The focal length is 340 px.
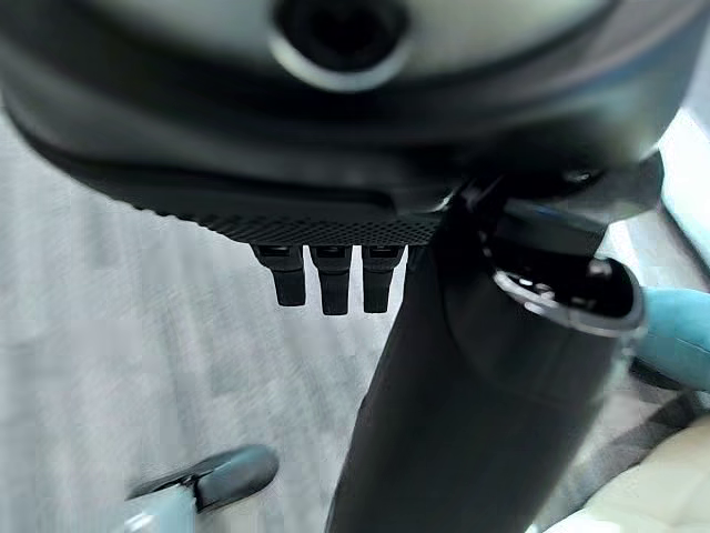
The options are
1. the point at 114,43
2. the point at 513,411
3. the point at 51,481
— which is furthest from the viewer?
the point at 51,481

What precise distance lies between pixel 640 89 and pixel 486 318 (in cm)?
4.4

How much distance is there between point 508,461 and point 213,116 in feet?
0.296

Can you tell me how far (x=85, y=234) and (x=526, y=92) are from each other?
2.654ft

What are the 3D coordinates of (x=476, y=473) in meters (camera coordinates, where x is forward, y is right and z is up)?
(0.078, 0.025, -0.045)

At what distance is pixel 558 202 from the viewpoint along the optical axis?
0.202ft

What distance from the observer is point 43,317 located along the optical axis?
0.571 m

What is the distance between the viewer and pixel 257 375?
0.595 m

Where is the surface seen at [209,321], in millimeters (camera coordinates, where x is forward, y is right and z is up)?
(611, -294, -76)

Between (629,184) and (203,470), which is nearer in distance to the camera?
(629,184)

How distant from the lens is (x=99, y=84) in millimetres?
48

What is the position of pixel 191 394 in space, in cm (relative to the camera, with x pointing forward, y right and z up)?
(56.3, -30.0, -19.3)

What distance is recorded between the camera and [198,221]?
0.068 m

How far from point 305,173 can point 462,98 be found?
2.9cm

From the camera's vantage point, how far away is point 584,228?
0.210ft

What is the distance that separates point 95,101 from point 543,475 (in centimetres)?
11.1

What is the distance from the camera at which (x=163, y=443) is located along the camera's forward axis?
529 millimetres

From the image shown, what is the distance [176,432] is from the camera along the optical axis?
538 millimetres

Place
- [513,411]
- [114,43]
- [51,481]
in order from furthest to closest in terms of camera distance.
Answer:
1. [51,481]
2. [513,411]
3. [114,43]

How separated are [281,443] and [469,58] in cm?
62.3

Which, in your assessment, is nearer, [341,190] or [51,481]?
[341,190]

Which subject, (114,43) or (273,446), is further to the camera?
(273,446)

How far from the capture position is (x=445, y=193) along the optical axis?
65mm
